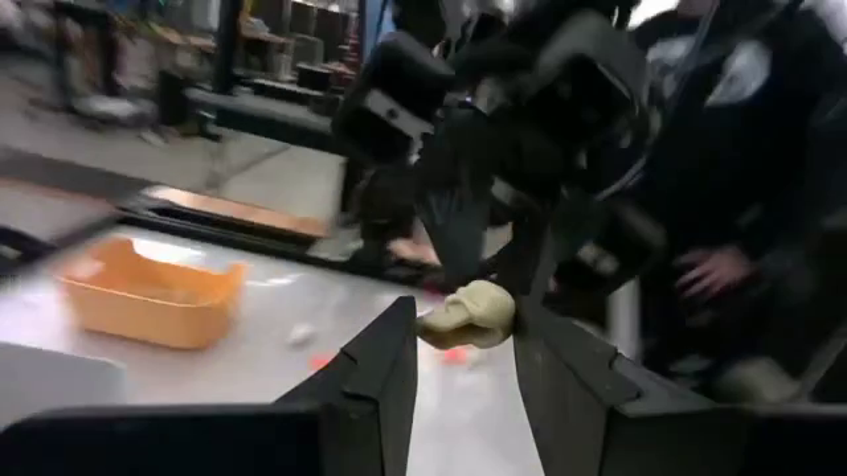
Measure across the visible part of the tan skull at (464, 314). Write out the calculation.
Real size ≈ 1.5 cm
Opposite edges: (464, 286), (466, 346)
Size in the image = √((466 − 464)² + (346 − 286)²) = 60 px
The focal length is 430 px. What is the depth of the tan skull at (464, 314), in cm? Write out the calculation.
Distance = focal length × real size ÷ size in the image = 430 × 1.5 ÷ 60 = 10.8 cm
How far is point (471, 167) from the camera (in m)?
0.191
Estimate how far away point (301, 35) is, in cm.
392.3
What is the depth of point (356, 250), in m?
0.641
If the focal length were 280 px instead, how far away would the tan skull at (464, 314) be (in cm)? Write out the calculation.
Distance = focal length × real size ÷ size in the image = 280 × 1.5 ÷ 60 = 7.0 cm
